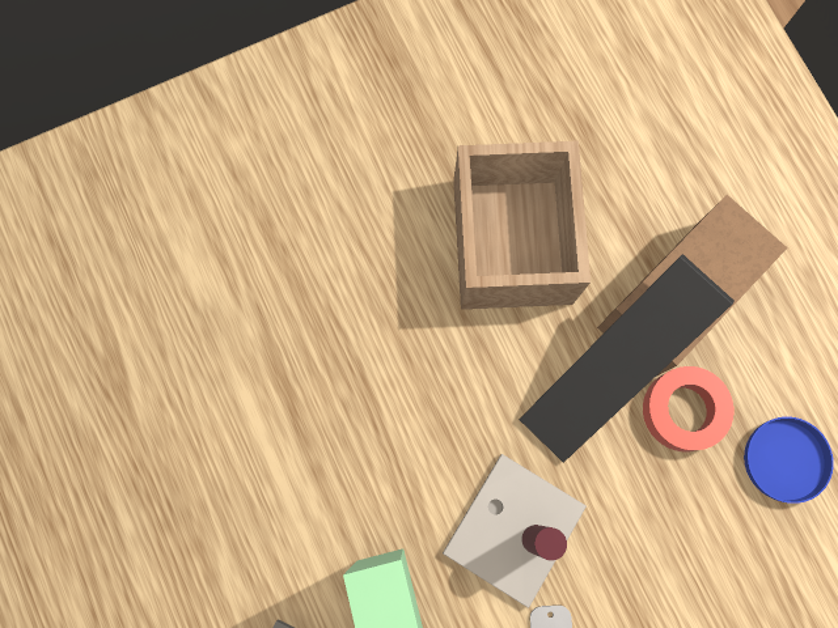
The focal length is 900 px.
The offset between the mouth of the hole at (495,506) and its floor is 0.7 centimeters.
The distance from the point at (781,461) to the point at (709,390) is 7.1 centimeters.
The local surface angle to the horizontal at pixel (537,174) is 90 deg.
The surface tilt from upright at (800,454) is 90 deg.
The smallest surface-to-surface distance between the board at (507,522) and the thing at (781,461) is 11.2 centimeters.
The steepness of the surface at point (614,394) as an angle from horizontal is 37 deg.
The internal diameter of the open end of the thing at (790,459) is 5.6 centimeters.
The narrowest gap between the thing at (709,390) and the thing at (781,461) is 1.8 centimeters.
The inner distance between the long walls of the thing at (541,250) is 6.5 centimeters.
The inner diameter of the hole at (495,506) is 1.0 centimeters.
